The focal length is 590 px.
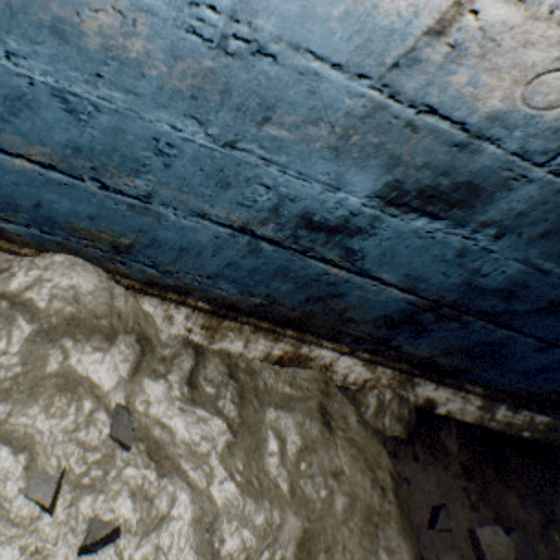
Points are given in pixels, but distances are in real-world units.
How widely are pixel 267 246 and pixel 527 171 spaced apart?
712 millimetres

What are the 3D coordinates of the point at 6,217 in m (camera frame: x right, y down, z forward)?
(-0.81, -0.18, 1.64)

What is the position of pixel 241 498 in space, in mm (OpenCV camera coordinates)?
(-131, 632, 1916)

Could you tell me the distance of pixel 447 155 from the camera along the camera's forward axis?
139 cm

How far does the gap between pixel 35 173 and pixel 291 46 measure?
0.77 metres

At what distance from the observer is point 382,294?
6.52 ft

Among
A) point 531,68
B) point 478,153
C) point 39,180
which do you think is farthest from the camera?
point 39,180

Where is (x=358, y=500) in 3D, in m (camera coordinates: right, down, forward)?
(0.24, 0.71, 2.19)

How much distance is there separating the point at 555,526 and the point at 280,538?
1387mm

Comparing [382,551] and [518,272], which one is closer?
[518,272]

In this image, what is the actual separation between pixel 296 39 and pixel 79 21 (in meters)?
0.43

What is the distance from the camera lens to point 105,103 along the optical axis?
1238 mm

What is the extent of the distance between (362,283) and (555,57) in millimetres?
938

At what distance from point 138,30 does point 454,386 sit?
6.64 feet

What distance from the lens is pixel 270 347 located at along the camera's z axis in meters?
2.25

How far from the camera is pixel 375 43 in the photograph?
110 cm

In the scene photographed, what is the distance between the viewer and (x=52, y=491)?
1656mm

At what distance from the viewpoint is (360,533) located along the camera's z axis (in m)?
2.15

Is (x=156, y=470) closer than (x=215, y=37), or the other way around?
(x=215, y=37)

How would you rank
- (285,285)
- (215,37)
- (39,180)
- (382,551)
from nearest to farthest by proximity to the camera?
1. (215,37)
2. (39,180)
3. (285,285)
4. (382,551)

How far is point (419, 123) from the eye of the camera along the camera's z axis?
1.30 m

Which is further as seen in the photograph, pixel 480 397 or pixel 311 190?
pixel 480 397

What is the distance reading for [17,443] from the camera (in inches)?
65.7
